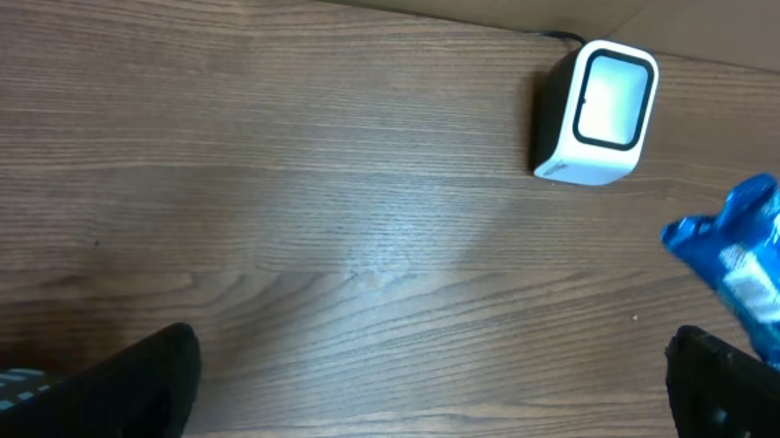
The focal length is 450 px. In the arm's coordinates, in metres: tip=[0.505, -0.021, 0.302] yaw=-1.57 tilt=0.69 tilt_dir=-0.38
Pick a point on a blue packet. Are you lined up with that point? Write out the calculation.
Blue packet: at (742, 246)
Going straight down, the gripper lands at: (320, 290)
Error right in the image ≈ 0.185 m
Error up in the image ≈ 0.031 m
Image right, in the arm's axes = (cos(yaw), sin(yaw)) = (cos(-1.57), sin(-1.57)) = (0.001, -1.000)
Image up, in the arm's axes = (-sin(yaw), cos(yaw)) = (1.000, 0.001)
Move = error right · image right + error up · image up = 0.185 · (0.001, -1.000) + 0.031 · (1.000, 0.001) = (0.031, -0.185) m
Goal = tip + move = (0.505, -0.021) + (0.031, -0.185) = (0.536, -0.206) m
Length of the move = √(0.031² + (-0.185)²) = 0.188 m
Lined up (within 0.02 m)? 0.188 ≥ 0.02, so no
